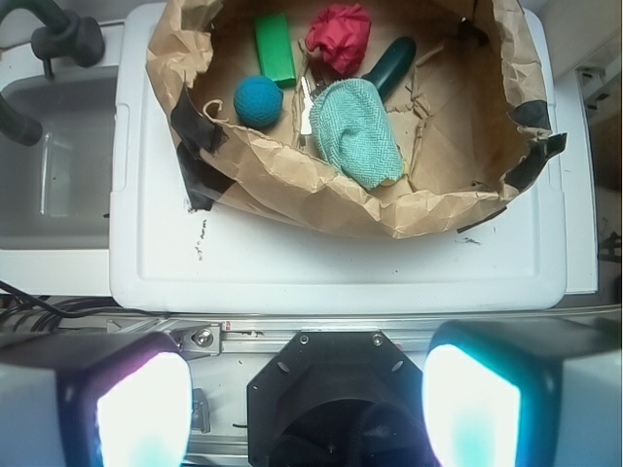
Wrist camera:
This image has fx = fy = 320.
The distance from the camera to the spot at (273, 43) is 274 mm.
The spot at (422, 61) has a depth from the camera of 278 mm.
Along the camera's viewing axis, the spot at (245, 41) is 284 mm out.
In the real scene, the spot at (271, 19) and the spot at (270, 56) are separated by 37 mm, point to point.
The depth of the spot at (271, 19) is 277 mm.
